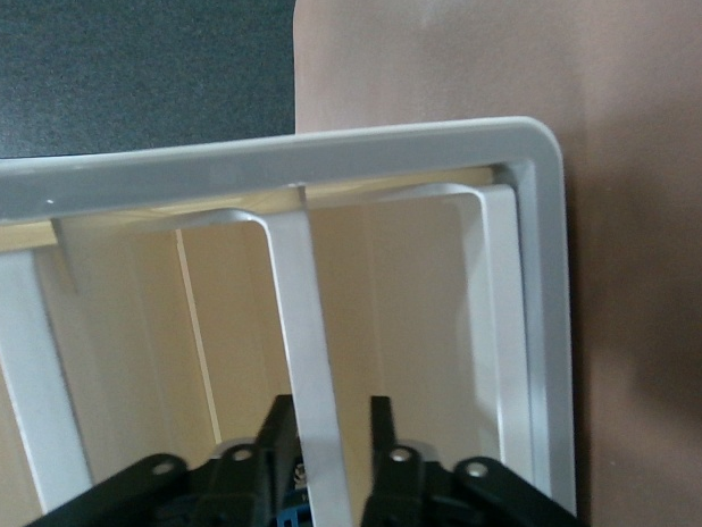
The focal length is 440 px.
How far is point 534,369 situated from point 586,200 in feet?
0.19

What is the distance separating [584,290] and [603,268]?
11mm

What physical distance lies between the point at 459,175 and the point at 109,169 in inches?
3.75

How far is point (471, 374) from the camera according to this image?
16.4 cm

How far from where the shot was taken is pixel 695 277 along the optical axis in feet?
0.36

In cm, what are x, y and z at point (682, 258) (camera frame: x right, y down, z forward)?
(8.6, -0.1, 11.2)

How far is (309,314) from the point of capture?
123 mm

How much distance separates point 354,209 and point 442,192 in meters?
0.15

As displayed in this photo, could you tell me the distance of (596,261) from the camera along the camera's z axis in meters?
0.14

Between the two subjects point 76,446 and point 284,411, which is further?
point 284,411

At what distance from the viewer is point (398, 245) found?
0.26m

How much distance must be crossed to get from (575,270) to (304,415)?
10.1 cm

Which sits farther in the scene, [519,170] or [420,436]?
[420,436]

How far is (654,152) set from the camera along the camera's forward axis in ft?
0.38

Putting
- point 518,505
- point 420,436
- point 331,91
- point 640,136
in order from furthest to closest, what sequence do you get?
point 331,91 → point 420,436 → point 640,136 → point 518,505

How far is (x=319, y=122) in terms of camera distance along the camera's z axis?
0.45m

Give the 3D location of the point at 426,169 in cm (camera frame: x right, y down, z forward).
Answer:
(2.2, -2.7, 12.7)

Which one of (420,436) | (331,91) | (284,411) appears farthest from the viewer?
(331,91)

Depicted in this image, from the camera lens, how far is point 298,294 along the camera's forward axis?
12.1 cm

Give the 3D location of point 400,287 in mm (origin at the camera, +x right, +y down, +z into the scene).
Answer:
(31, 15, 273)

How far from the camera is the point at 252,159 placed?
0.358ft

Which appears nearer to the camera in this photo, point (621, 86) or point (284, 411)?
point (621, 86)

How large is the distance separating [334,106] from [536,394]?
1.033 feet
